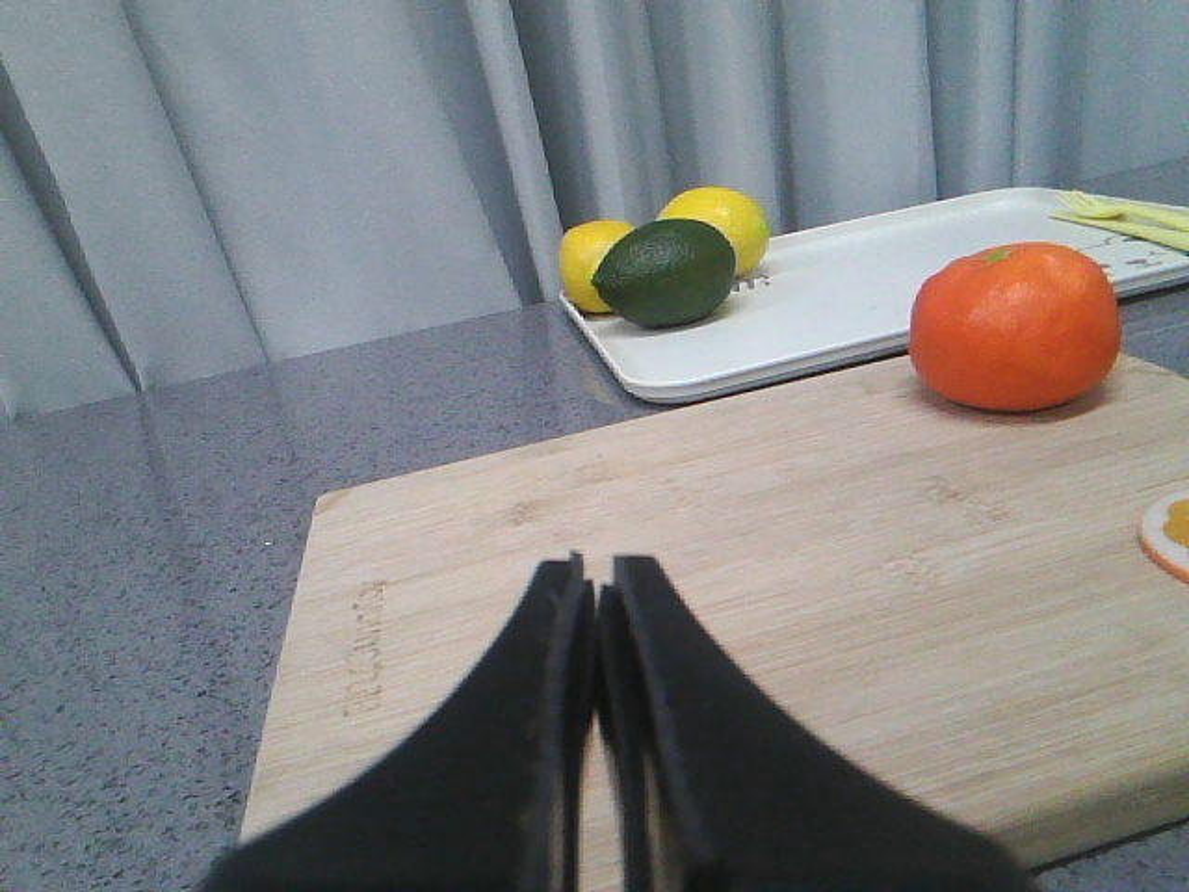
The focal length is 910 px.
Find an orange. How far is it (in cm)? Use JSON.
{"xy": [1017, 326], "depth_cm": 31.0}
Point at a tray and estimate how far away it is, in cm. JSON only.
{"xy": [827, 298], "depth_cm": 56.0}
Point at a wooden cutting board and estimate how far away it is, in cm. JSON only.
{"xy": [922, 567], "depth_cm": 25.4}
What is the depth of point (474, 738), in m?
0.074
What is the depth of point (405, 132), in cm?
63.5
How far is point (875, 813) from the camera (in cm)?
6.3
